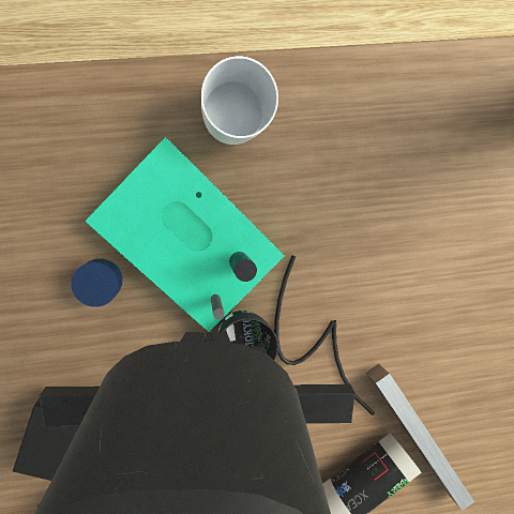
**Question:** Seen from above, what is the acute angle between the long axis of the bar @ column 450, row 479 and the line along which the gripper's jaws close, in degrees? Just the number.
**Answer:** 55

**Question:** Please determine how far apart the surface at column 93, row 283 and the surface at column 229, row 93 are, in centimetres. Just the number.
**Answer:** 20.0

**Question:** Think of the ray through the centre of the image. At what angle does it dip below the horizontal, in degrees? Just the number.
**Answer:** 77

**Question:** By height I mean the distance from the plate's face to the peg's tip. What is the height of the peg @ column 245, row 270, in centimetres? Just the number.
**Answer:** 4.4

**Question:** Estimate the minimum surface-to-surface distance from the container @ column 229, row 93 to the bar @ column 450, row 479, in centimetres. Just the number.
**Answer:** 25.5

